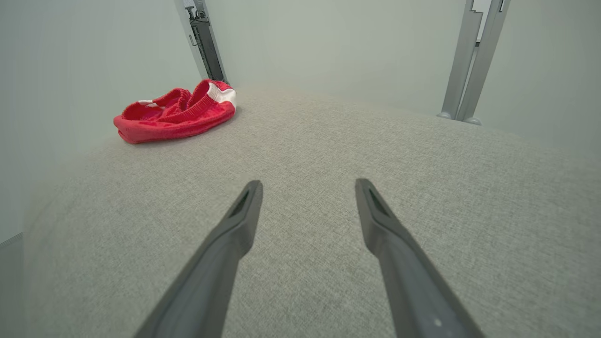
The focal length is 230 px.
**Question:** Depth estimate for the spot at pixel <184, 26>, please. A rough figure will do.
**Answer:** Around 32 in

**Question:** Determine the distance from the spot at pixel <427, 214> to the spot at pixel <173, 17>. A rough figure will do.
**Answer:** Around 38 in

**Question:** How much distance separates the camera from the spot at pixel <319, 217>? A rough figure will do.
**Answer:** Around 8 in

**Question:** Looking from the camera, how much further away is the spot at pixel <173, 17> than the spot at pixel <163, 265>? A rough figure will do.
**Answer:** Around 23 in

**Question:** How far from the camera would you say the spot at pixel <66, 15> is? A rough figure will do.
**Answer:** Around 24 in

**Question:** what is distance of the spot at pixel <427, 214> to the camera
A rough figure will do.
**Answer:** Around 7 in

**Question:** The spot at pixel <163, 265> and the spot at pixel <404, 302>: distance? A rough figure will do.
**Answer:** Around 7 in

